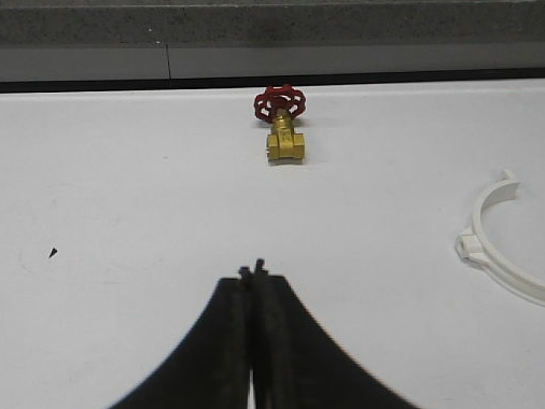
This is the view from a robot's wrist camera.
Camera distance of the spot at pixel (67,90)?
~571 millimeters

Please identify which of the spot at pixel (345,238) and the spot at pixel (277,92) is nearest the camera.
The spot at pixel (345,238)

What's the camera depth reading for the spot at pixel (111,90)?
~576 millimeters

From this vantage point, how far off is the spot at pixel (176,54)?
~553 millimeters

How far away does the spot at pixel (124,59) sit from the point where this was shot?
~553 millimeters

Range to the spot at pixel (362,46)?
~567 millimeters

